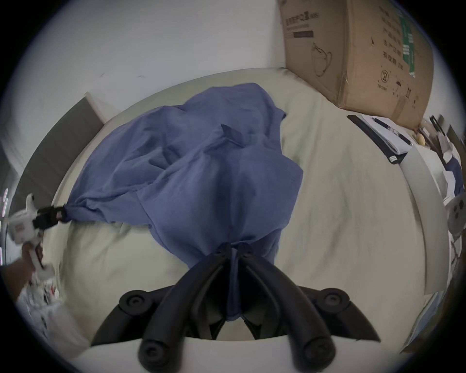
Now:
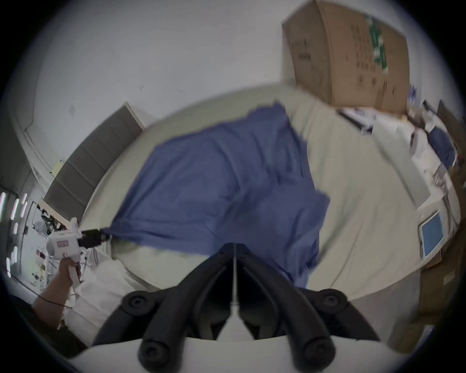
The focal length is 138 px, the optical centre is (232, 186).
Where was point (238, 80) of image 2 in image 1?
[211, 63]
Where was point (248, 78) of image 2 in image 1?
[224, 60]
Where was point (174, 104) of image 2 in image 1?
[135, 93]
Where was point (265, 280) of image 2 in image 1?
on the gripper
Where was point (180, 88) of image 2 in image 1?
[141, 74]
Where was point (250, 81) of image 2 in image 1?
[226, 65]
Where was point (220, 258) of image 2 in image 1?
on the gripper
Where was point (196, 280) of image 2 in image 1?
on the gripper
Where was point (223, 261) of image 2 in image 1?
on the gripper
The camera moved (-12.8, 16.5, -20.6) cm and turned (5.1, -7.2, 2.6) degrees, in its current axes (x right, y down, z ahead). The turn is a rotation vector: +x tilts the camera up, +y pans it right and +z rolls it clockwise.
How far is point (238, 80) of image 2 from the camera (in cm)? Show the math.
Match in image 1: (211, 63)
Lens distortion: too large to triangulate
Depth ~ 89.5 cm
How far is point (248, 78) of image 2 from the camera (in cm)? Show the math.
Match in image 1: (224, 60)
Lens distortion: too large to triangulate
Depth ~ 87.4 cm
